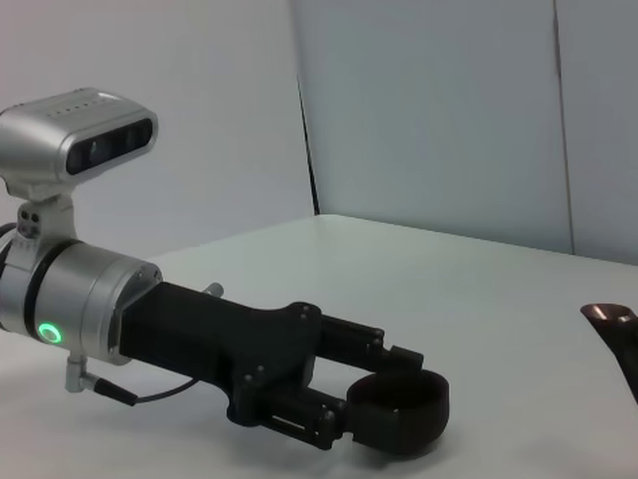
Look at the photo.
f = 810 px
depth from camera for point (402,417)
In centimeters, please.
From the lens, point (402,417) is about 39.0 centimeters away.

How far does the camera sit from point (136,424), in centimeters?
From the lens, point (136,424) is about 48.2 centimeters away.

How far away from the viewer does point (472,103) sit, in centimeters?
In this image, the depth of point (472,103) is roughly 75.4 centimeters.

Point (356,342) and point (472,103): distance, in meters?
Measured point to point, point (356,342) and point (472,103) are 0.397 meters apart.

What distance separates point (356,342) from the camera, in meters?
Measured from the camera, point (356,342) is 0.423 meters away.

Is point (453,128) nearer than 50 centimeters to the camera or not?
No

